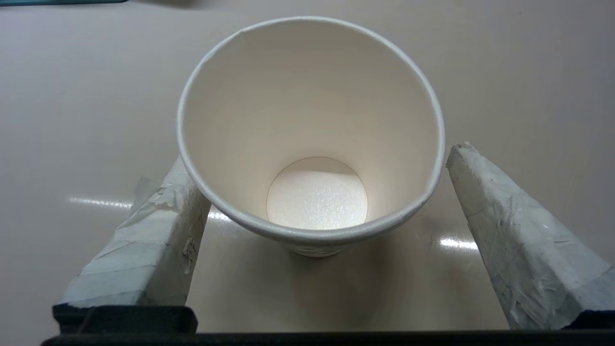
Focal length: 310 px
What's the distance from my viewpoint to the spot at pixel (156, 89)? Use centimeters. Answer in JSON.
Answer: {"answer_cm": 21.8}
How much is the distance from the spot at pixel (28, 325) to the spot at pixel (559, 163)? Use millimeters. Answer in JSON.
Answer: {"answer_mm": 295}
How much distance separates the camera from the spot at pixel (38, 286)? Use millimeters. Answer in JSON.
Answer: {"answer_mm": 165}
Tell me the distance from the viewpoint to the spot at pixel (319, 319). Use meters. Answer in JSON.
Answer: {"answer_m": 0.148}
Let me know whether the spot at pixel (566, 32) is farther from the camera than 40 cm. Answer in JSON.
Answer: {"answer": false}
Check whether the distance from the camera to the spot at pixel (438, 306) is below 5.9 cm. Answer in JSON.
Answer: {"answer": false}
